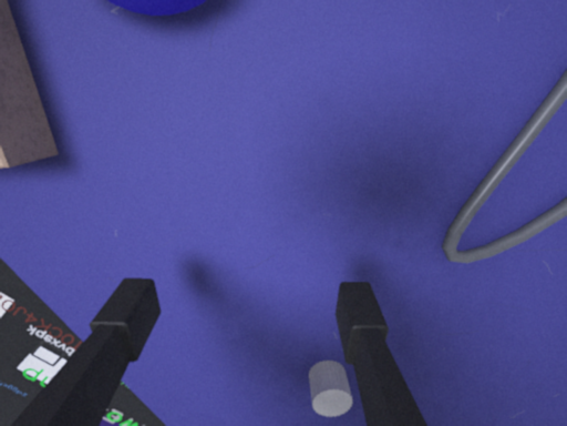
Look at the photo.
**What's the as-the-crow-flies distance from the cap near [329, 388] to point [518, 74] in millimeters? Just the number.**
152

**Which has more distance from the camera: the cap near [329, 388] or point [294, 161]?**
cap near [329, 388]

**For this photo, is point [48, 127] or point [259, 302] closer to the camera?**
point [48, 127]

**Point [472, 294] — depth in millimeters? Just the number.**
139

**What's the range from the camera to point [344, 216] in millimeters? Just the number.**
122

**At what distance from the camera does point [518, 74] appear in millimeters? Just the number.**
102

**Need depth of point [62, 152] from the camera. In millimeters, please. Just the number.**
109

